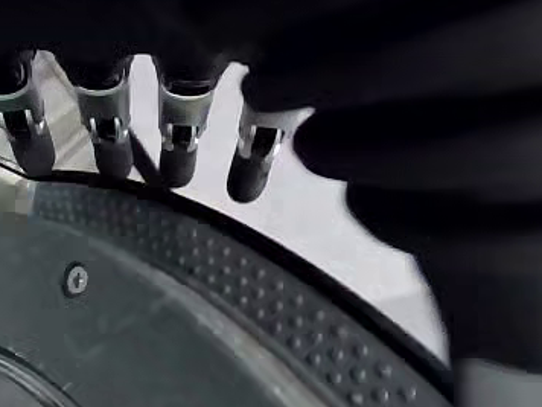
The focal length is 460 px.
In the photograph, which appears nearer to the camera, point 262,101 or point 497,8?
point 497,8

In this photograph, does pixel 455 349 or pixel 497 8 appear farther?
pixel 455 349

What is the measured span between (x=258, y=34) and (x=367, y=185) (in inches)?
1.12

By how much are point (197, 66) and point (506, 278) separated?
0.08 meters

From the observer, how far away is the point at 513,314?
7.1 cm

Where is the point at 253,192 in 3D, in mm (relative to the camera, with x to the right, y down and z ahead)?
(-7, -4, 167)

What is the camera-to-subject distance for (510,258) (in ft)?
0.21

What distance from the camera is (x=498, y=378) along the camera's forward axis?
7.7cm

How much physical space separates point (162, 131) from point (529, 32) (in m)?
0.12

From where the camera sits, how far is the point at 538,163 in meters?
0.06

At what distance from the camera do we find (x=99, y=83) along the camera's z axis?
13.3cm

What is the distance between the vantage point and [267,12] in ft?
0.21

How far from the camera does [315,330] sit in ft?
0.32

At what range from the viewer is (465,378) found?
0.08 metres

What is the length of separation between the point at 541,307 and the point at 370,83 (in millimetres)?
38

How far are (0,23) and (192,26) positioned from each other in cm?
3.7

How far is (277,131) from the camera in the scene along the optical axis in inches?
5.37

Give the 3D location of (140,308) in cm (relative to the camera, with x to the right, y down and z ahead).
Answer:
(-3.2, 2.6, 11.0)

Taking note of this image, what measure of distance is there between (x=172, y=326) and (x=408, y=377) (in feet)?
0.17

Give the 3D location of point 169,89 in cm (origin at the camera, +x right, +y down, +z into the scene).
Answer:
(-3.1, -3.4, 13.7)
